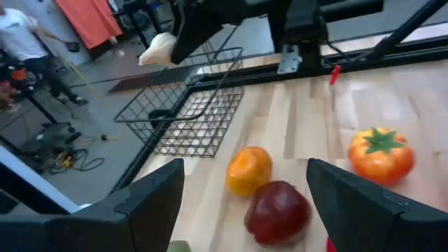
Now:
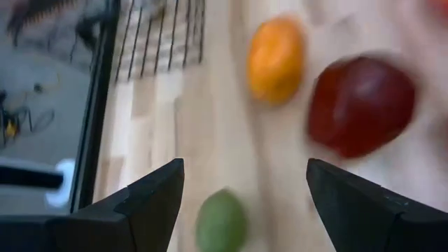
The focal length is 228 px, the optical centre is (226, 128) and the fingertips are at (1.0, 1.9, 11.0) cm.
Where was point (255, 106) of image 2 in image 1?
[228, 195]
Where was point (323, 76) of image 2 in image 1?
[258, 188]
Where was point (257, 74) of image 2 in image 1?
[229, 176]
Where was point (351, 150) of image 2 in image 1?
[262, 240]
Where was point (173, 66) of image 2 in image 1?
[196, 154]
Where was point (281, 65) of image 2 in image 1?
[246, 175]
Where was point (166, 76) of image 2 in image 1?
[189, 159]
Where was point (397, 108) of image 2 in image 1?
[294, 218]
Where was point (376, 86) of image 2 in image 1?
[285, 201]
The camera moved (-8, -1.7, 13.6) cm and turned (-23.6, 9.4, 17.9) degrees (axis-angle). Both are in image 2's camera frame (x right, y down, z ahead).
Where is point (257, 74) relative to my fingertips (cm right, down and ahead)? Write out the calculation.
Same point in image 1: (229, 176)
Lens distortion: small
With the camera's turn undone = (229, 176) rotated by (23.6, -9.4, -17.9) degrees = (191, 85)
Disparity in x = 191 − 257 = -66 px
Pixels from centre = 191 − 226 = -35 px
Depth = (focal length × move right − pixels from centre × move ahead) ÷ disparity = (228 × (-8) − (-35) × 13.6) ÷ (-66) = (-1824 − (-476)) ÷ (-66) = -1348 ÷ (-66) = 20.4 cm
Right of the camera = (x − centre x) × depth ÷ focal length = (257 − 226) × 20.4 ÷ 228 = 2.8 cm
Down from the camera = (y − centre y) × depth ÷ focal length = (74 − 128) × 20.4 ÷ 228 = -4.8 cm
From the fingertips = (right, down, depth) − fingertips = (2.8, -4.8, 20.4) − (1.0, 1.9, 11.0) = (1.8, -6.7, 9.4) cm
If I closed now, would that point be between the fingertips? no
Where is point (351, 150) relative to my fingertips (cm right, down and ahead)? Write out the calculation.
Same point in image 1: (262, 240)
Lens distortion: small
With the camera's turn undone = (262, 240) rotated by (23.6, -9.4, -17.9) degrees = (238, 130)
Disparity in x = 238 − 351 = -113 px
Pixels from centre = 238 − 226 = 12 px
Depth = (focal length × move right − pixels from centre × move ahead) ÷ disparity = (228 × (-8) − 12 × 13.6) ÷ (-113) = (-1824 − 163.2) ÷ (-113) = -1987.2 ÷ (-113) = 17.6 cm
Right of the camera ≈ 9.8 cm
Down from the camera ≈ 1.8 cm
From the fingertips = (right, down, depth) − fingertips = (9.8, 1.8, 17.6) − (1.0, 1.9, 11.0) = (8.8, -0.1, 6.6) cm
If I closed now, would that point be between the fingertips? no
